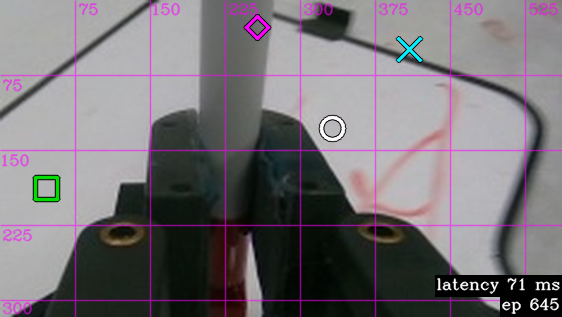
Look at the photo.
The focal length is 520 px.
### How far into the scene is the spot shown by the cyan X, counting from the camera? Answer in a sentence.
From the lens, the spot shown by the cyan X is about 22.2 cm away.

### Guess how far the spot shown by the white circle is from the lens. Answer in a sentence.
The camera sees the spot shown by the white circle at a depth of 18.0 cm.

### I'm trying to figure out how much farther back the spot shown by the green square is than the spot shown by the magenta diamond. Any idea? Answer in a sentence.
Depth-wise, the spot shown by the green square exceeds the spot shown by the magenta diamond by 6.4 cm.

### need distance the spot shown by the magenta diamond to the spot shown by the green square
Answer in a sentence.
The distance separating the spot shown by the magenta diamond and the spot shown by the green square is roughly 9.9 cm.

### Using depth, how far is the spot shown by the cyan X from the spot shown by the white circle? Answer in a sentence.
The straight-line distance between the spot shown by the cyan X and the spot shown by the white circle is 6.3 cm.

